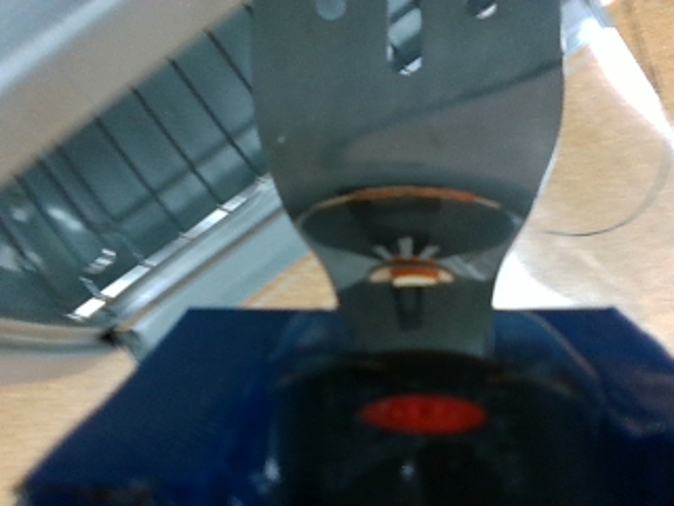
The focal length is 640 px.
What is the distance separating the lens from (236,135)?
0.247m

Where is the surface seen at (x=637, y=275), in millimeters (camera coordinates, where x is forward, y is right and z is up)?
(381, 170, -14)

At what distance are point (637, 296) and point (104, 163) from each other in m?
0.301

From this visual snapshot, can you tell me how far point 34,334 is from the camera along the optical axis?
0.223 meters

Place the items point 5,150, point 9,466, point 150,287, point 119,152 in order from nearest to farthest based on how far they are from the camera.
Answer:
1. point 5,150
2. point 119,152
3. point 150,287
4. point 9,466

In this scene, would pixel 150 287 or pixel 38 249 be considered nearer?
pixel 38 249

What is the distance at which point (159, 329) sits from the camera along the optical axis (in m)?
0.303

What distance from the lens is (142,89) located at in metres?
0.246

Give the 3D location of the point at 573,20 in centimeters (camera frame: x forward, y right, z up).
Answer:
(32.0, 11.1, 11.4)

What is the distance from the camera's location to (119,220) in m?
0.247

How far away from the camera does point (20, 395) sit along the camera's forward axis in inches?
14.61

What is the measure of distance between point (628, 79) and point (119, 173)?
0.302 m

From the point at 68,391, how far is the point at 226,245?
152 mm

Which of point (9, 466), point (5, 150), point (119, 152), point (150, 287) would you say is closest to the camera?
point (5, 150)

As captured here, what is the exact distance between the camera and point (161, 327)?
11.95 inches

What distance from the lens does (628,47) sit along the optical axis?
0.391 m

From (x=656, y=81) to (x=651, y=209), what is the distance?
78mm

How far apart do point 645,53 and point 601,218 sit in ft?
0.343

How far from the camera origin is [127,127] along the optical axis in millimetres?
246

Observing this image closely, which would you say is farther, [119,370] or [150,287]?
[119,370]

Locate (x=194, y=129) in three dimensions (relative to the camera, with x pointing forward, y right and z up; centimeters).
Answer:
(24.7, -5.8, 4.7)

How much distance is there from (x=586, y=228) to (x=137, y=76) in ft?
0.977
